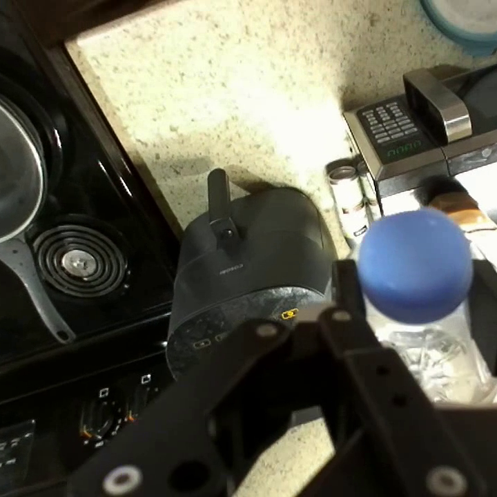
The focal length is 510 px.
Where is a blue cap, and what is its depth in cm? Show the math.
Pixel: (414, 254)
Opposite edges: (359, 279), (470, 256)
Apparent size = sqrt((470 - 359)^2 + (279 - 256)^2) = 113 px
True size ≈ 3.3 cm
Distance = focal length * true size / apparent size = 510 * 3.3 / 113 = 14.9 cm
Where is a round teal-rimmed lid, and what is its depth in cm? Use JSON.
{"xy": [494, 39], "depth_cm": 80.0}
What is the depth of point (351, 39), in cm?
77.9
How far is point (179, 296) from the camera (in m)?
0.732
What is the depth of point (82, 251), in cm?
83.7
